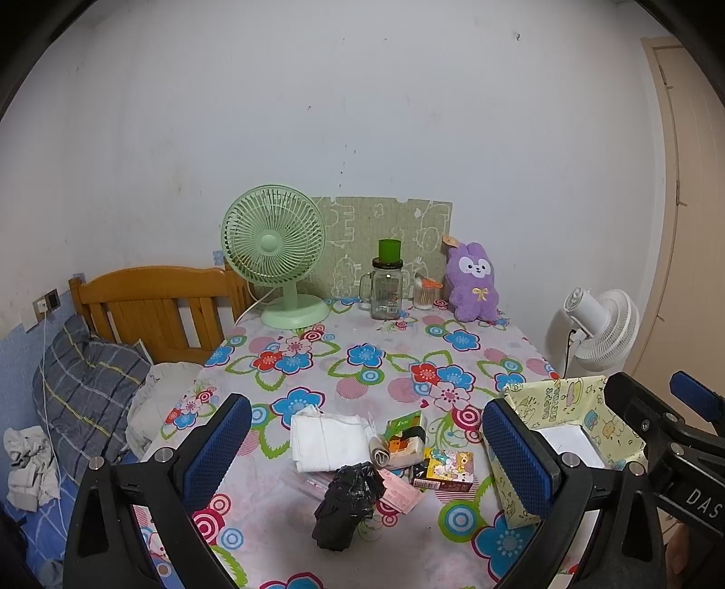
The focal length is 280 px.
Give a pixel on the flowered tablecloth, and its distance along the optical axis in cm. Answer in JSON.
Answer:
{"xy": [317, 363], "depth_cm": 51.4}

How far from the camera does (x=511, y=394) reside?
0.978 feet

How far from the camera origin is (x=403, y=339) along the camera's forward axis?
1.942 feet

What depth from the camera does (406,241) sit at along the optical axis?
0.736 metres

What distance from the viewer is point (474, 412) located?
0.390m

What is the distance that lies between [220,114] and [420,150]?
56.9 cm

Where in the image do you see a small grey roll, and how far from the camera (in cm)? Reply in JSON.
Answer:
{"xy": [379, 452], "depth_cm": 27.5}

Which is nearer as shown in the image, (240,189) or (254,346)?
(254,346)

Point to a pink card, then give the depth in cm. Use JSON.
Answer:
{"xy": [401, 492], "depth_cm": 26.6}

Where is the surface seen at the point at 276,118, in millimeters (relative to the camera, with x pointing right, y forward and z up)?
(-237, 574, 522)

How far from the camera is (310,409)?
0.307 metres

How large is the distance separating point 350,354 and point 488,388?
0.877 feet

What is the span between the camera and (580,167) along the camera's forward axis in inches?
24.01

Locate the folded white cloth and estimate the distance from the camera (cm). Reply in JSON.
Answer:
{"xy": [324, 437], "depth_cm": 28.6}

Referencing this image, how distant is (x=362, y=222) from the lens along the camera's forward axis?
0.711 m

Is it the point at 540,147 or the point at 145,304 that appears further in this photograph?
the point at 145,304

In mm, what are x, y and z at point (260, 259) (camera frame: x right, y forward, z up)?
(-206, 512, 112)

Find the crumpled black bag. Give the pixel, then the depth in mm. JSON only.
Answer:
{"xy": [347, 503], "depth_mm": 218}

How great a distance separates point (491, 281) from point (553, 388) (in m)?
0.424

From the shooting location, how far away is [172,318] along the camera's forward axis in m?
0.780

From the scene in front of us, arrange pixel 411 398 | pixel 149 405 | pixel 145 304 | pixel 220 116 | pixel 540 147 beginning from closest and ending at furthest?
pixel 411 398
pixel 149 405
pixel 220 116
pixel 540 147
pixel 145 304

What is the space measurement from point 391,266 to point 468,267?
0.212 meters

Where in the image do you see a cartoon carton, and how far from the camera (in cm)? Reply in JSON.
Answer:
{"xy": [449, 469], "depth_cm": 28.0}
